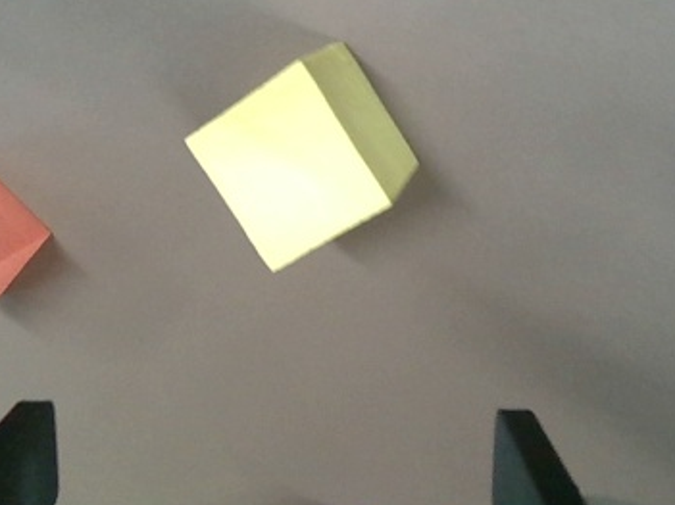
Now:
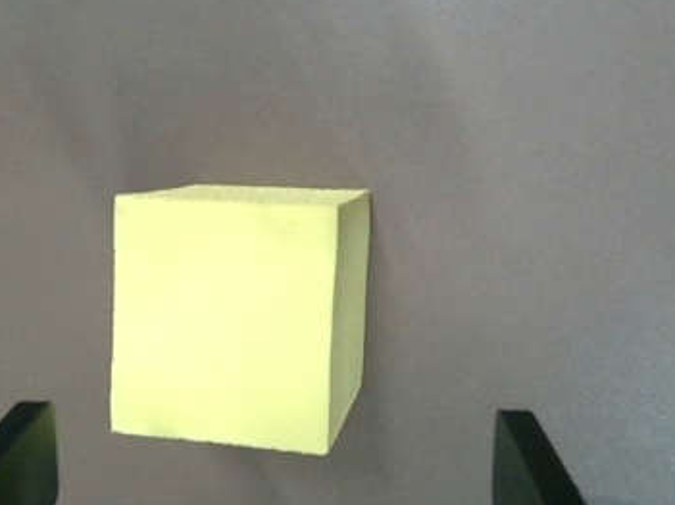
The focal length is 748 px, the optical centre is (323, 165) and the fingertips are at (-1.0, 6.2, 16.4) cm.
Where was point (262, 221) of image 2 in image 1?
[269, 97]
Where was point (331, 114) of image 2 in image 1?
[289, 10]
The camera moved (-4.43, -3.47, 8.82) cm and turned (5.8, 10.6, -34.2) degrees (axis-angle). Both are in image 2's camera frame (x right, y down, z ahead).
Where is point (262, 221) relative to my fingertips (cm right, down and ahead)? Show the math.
In image 1: (269, 97)
Lens distortion: small
With the camera's turn undone = (269, 97) rotated by (-5.8, -10.6, 34.2) degrees = (162, 108)
Disparity in y = 108 - 221 = -113 px
Pixels from centre = 108 - 165 = -57 px
Depth = (focal length * move down - pixels from centre * move ahead) / disparity = (748 * (-3.47) - (-57) * 8.82) / (-113) = (-2595.56 - (-502.74)) / (-113) = -2092.82 / (-113) = 18.5 cm
Right of the camera = (x - centre x) * depth / focal length = (262 - 323) * 18.5 / 748 = -1.5 cm
Down from the camera = (y - centre y) * depth / focal length = (221 - 165) * 18.5 / 748 = 1.4 cm
From the fingertips = (right, down, depth) - fingertips = (-1.5, 1.4, 18.5) - (-1.0, 6.2, 16.4) = (-0.5, -4.8, 2.1) cm
Is that point where the fingertips would close? no
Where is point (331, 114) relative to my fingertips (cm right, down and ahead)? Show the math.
In image 1: (289, 10)
Lens distortion: small
With the camera's turn undone = (289, 10) rotated by (-5.8, -10.6, 34.2) degrees = (230, 49)
Disparity in x = 230 - 331 = -101 px
Pixels from centre = 230 - 323 = -93 px
Depth = (focal length * move right - pixels from centre * move ahead) / disparity = (748 * (-4.43) - (-93) * 8.82) / (-101) = (-3313.64 - (-820.26)) / (-101) = -2493.38 / (-101) = 24.7 cm
Right of the camera = (x - centre x) * depth / focal length = (331 - 323) * 24.7 / 748 = 0.3 cm
Down from the camera = (y - centre y) * depth / focal length = (114 - 165) * 24.7 / 748 = -1.7 cm
From the fingertips = (right, down, depth) - fingertips = (0.3, -1.7, 24.7) - (-1.0, 6.2, 16.4) = (1.3, -7.9, 8.3) cm
Is that point where the fingertips would close? no
